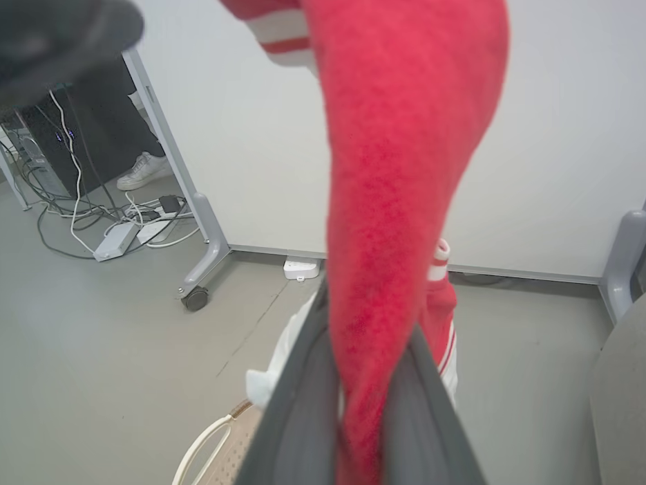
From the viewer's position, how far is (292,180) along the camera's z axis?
772 millimetres

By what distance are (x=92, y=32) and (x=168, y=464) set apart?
0.71m

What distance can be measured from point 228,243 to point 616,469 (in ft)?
3.04

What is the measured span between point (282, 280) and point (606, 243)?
0.75 metres

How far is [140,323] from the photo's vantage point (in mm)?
919

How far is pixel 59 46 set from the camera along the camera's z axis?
2.66 inches

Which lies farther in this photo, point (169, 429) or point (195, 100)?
point (195, 100)

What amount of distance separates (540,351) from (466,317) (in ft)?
0.51

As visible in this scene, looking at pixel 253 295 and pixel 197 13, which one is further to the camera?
pixel 253 295

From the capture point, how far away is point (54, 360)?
0.87 m

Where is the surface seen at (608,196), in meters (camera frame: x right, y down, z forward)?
(0.499, -0.080, 0.527)

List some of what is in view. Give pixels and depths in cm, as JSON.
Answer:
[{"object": "basket", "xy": [225, 454], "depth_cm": 47.0}]

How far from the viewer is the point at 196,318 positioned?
2.906 ft

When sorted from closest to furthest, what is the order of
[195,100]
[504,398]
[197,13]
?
1. [504,398]
2. [197,13]
3. [195,100]

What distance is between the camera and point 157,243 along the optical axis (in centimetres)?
123.7

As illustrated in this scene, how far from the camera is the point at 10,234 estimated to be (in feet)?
5.06

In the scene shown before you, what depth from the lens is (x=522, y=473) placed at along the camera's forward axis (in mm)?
465

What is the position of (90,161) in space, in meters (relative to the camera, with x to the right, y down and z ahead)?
(-0.989, -0.346, 1.537)
